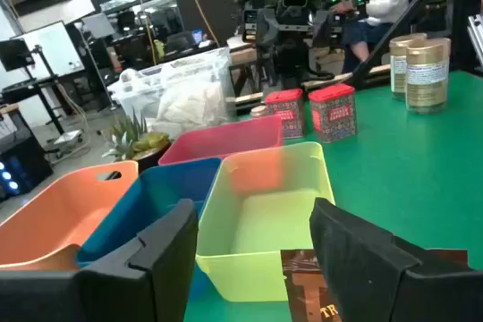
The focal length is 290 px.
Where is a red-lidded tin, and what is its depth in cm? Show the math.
Position in the image: (334, 112)
Opposite edges: (330, 86), (338, 138)
Span in the image = √((338 − 330)² + (138 − 86)²) = 53 px
Physical span ≈ 9.5 cm
Depth = focal length × physical span / span in the image = 290 × 9.5 / 53 = 52.0 cm
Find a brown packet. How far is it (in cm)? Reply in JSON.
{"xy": [311, 303], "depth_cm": 15.6}
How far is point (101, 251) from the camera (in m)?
0.333
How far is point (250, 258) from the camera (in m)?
0.236
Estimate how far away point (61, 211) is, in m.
0.452
